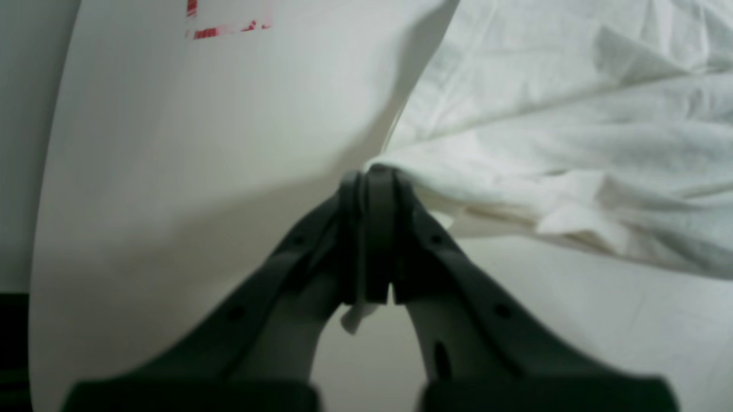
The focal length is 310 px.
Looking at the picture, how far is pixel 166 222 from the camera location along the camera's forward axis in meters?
0.24

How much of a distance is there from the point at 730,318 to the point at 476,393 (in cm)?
22.3

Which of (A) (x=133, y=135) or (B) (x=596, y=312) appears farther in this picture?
(A) (x=133, y=135)

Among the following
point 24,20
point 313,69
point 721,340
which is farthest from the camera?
point 24,20

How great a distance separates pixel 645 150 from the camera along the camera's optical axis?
16.9 centimetres

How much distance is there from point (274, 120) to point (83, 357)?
0.767 feet

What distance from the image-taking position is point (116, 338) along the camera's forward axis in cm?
23.1

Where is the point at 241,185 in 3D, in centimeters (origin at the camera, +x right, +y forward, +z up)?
(-9.8, 23.1, 1.8)

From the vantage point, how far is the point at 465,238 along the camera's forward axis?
0.19 metres

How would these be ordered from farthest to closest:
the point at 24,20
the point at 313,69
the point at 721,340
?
the point at 24,20 → the point at 313,69 → the point at 721,340

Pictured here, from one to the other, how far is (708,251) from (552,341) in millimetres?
180

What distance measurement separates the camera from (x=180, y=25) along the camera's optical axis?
28.1 cm

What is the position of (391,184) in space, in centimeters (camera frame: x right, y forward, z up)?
(0.7, 10.6, 0.8)

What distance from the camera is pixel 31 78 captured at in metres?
0.38

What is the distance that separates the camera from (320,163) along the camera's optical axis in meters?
0.22

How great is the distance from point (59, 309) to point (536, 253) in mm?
367

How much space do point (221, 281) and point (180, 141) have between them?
0.12m

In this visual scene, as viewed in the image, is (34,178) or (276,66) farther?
(34,178)

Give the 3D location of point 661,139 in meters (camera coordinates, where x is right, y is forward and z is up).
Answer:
(0.158, 0.168, 0.038)

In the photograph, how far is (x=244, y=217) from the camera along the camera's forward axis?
8.89 inches

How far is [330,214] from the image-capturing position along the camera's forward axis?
0.314 ft

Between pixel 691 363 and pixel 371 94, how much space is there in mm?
245
